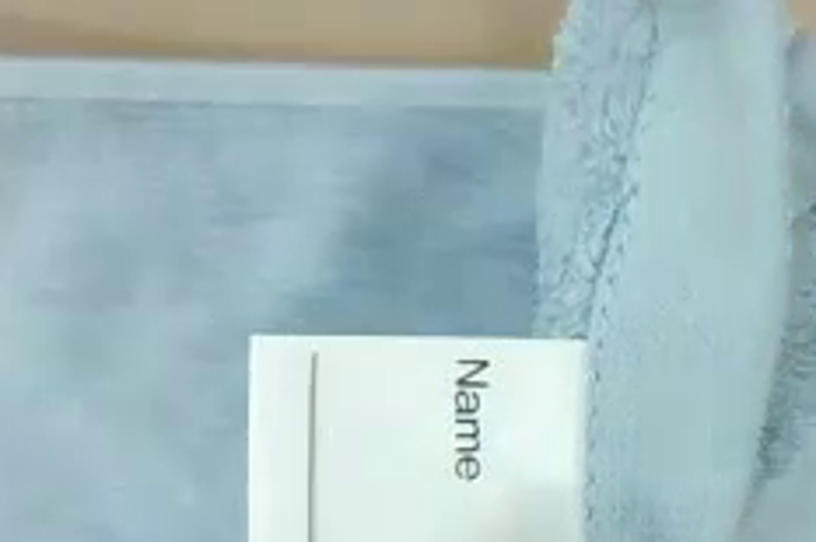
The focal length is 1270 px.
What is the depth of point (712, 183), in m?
0.130
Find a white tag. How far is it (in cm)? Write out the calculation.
Pixel: (418, 463)
Edge pixels: (250, 491), (579, 491)
Size in pixels = 579 − 250 = 329 px
True size ≈ 3.4 cm
Depth = focal length × true size ÷ size in pixels = 1270 × 3.4 ÷ 329 = 13.1 cm
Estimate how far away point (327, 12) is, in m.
0.240
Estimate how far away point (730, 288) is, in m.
0.131
